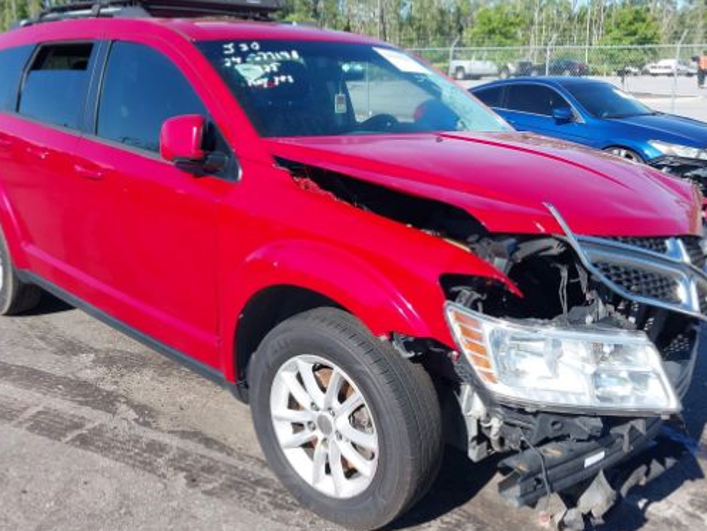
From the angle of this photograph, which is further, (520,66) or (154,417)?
(520,66)

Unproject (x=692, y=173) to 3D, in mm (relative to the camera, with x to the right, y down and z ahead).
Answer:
(4074, -1108, 9557)

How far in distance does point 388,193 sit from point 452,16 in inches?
2737

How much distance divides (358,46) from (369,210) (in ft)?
5.17

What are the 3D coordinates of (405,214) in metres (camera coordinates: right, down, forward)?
(0.20, -0.20, 3.11)

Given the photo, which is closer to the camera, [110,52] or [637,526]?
[637,526]

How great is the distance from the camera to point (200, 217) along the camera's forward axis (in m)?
3.36

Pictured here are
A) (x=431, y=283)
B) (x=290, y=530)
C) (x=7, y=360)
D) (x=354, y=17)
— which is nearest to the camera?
(x=431, y=283)

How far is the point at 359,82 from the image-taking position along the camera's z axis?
4.06m

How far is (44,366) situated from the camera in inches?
180

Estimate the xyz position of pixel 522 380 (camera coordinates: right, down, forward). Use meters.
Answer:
(0.53, 0.36, 2.49)

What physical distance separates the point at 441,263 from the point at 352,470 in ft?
3.10

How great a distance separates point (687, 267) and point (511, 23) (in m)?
72.0

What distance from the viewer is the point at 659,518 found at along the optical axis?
314 cm

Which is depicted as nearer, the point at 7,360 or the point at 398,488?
the point at 398,488

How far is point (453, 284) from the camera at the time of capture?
2.61m

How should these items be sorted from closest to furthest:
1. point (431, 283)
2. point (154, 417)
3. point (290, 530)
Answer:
point (431, 283)
point (290, 530)
point (154, 417)

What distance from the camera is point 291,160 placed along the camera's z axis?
3.12m

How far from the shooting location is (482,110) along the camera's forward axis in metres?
4.47

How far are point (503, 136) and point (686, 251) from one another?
1.26m

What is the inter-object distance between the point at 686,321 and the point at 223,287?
183 centimetres

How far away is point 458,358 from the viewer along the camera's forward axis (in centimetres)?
254

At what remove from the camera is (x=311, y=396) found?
3.01 metres
